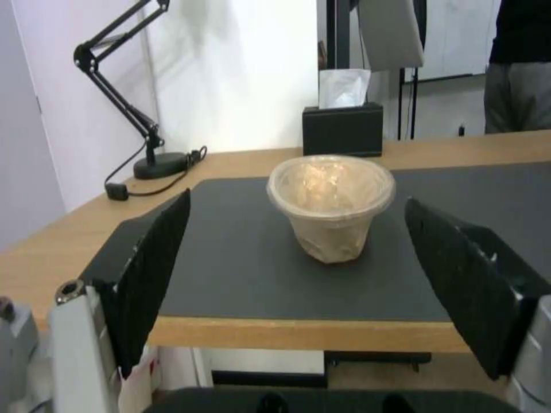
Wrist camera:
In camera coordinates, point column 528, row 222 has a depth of 36.2 cm.
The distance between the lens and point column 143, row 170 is 71.8 cm.
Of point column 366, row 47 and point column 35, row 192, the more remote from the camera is point column 366, row 47.
